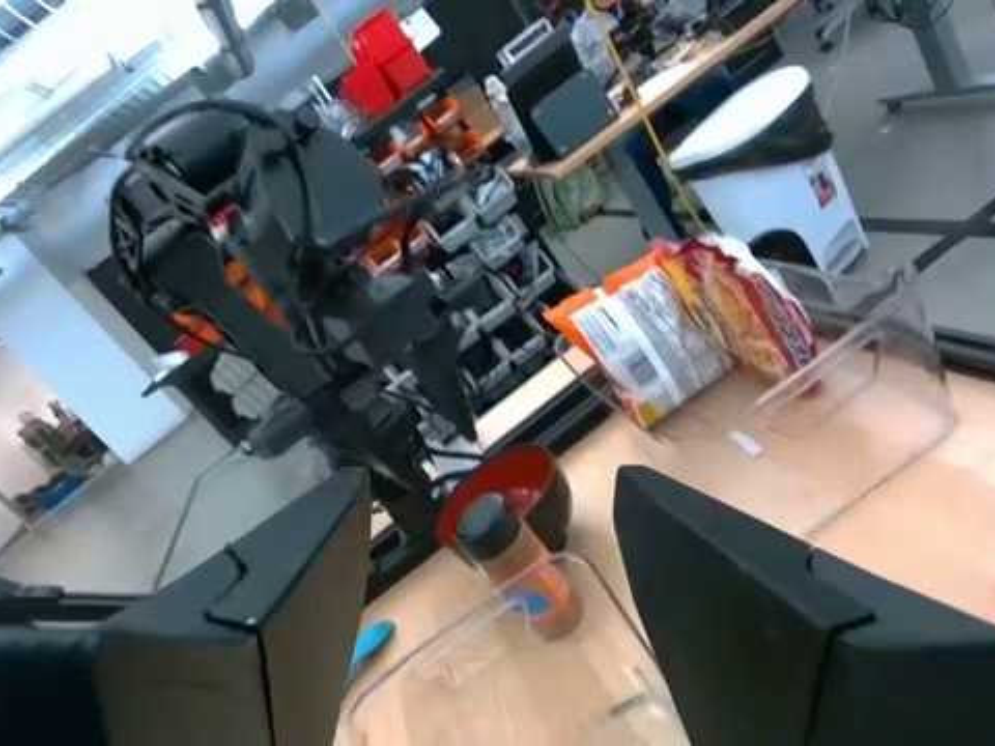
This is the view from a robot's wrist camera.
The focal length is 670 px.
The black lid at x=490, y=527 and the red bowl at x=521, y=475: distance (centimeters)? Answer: Approx. 13.6 centimetres.
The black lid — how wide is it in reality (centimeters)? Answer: Approx. 3.7 centimetres.
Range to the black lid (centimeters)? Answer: Approx. 44.0 centimetres.
